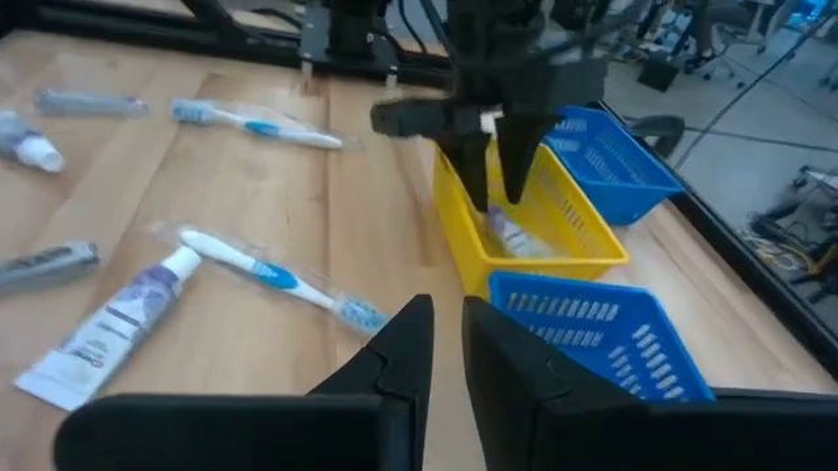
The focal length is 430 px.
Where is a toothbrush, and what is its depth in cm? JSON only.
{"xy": [199, 111], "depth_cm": 39.8}
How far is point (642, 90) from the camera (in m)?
3.566
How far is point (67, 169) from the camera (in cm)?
32.1
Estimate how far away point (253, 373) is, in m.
0.236
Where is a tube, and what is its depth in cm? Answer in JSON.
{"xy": [66, 378], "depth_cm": 20.8}
